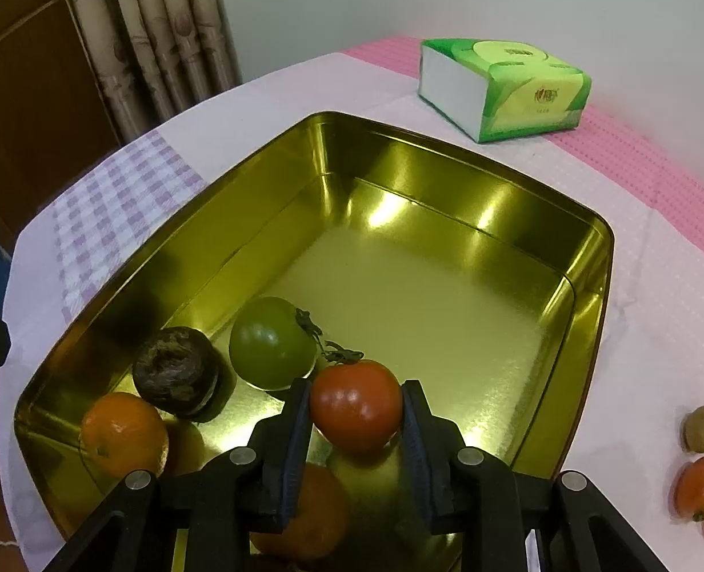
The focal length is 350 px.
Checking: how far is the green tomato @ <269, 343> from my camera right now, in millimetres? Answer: The camera is 126 mm from the green tomato @ <269, 343>.
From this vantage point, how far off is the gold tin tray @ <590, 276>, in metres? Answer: The depth is 0.137 m.
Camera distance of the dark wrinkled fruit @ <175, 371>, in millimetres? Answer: Somewhere near 129 mm.
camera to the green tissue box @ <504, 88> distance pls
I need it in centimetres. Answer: Estimated at 20.9 cm.
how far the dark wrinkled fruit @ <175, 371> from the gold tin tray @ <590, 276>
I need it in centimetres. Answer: They're about 18.8 cm apart.
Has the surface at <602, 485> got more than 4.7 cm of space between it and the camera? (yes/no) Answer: Yes.
